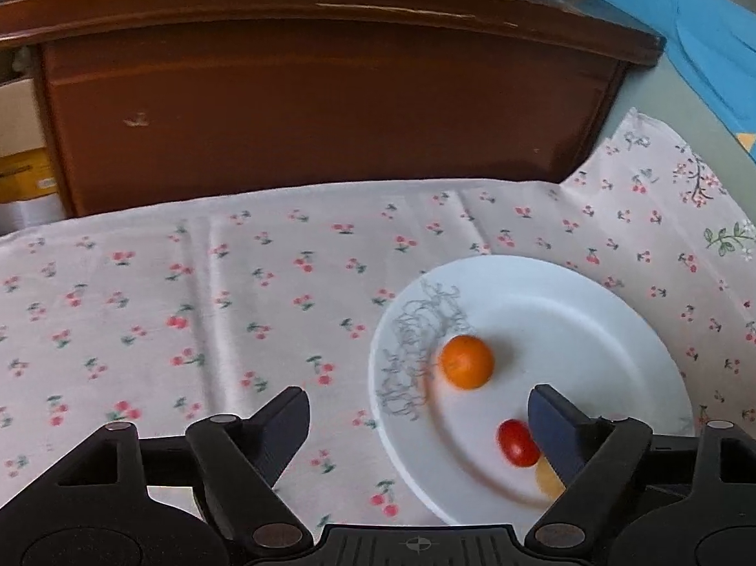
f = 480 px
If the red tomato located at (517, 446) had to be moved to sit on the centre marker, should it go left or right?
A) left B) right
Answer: A
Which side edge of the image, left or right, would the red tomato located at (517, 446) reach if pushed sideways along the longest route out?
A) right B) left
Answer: B
